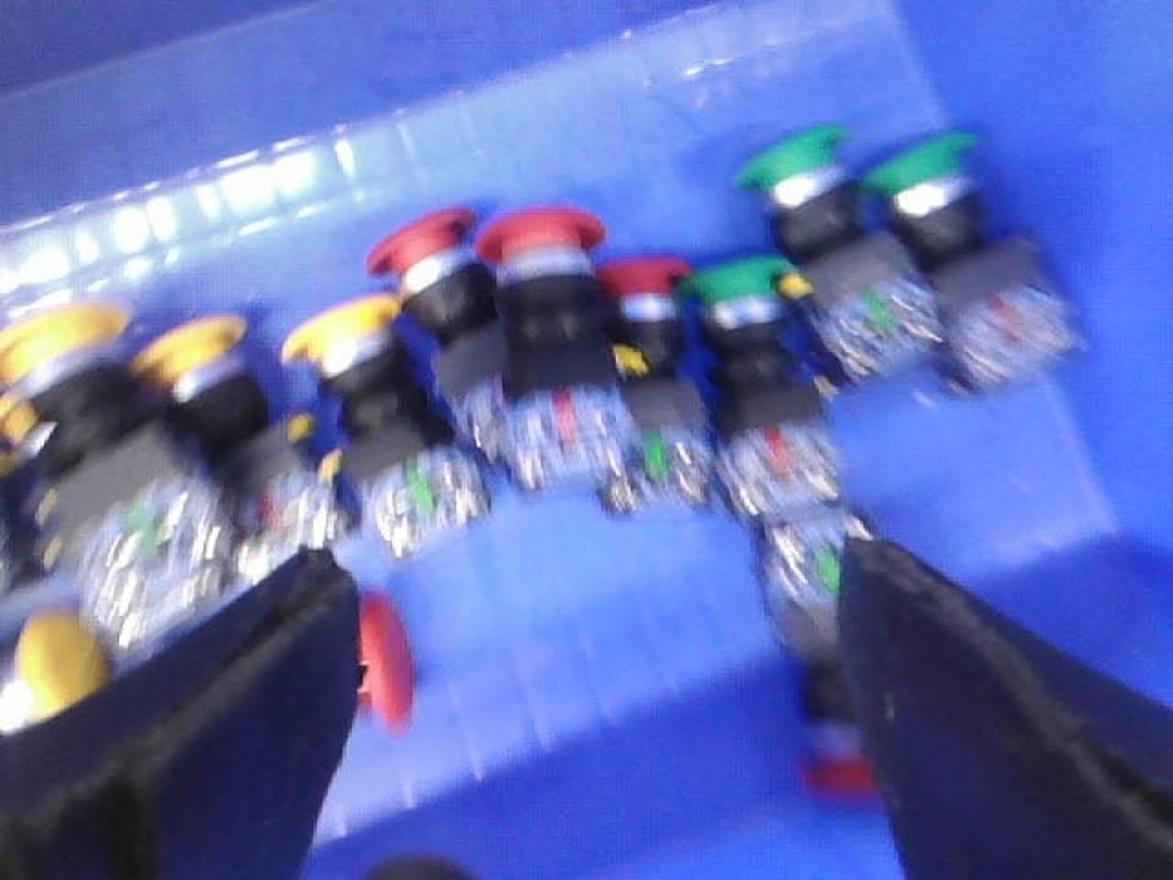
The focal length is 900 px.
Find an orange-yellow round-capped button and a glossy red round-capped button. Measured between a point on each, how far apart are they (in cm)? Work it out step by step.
Orange-yellow round-capped button: at (202, 340), depth ≈ 25.9 cm
Glossy red round-capped button: at (437, 230), depth ≈ 26.8 cm
Difference across the image ≈ 7.3 cm
Depth difference = 26.8 - 25.9 = 0.9 cm
Straight-line distance = √(difference across the image² + depth difference²) = √(7.3² + 0.9²) = 7.4 cm
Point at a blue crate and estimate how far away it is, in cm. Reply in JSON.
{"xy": [605, 732], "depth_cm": 28.2}
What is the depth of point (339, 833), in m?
0.274
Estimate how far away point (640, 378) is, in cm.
27.1
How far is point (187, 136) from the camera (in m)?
0.296
